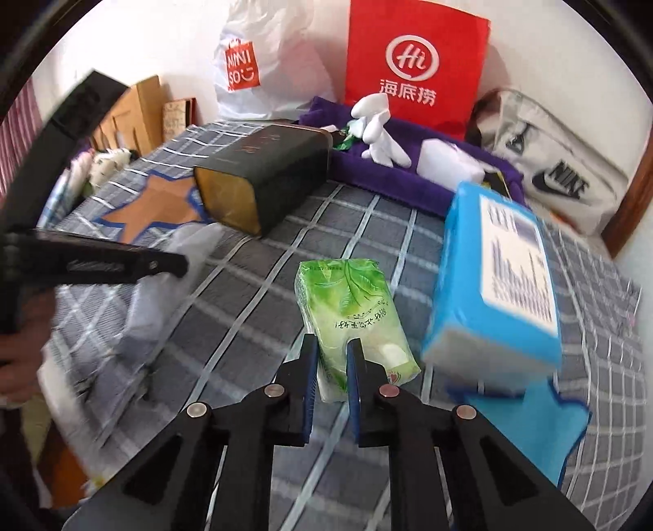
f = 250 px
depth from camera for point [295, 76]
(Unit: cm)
It's about 32.0 centimeters away.
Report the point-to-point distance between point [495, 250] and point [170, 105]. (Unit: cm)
The distance is about 97.7 centimeters.
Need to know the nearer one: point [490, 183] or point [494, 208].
Point [494, 208] is closer to the camera.
